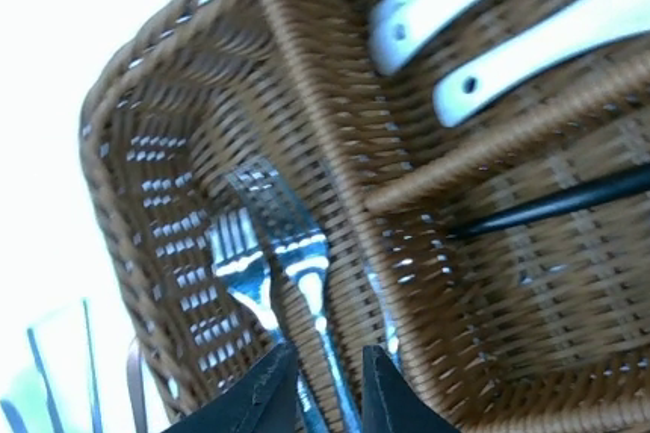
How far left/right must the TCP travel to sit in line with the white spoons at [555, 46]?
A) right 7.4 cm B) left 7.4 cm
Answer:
A
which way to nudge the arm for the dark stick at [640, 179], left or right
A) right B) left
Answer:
A
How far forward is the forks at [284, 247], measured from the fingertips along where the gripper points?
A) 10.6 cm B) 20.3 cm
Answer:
A
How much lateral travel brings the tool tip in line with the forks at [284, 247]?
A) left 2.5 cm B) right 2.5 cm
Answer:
A
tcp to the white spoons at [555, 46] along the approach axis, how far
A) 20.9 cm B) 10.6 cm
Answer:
B
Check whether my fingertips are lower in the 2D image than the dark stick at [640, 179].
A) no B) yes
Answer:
B
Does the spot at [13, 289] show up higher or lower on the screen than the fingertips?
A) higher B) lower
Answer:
A
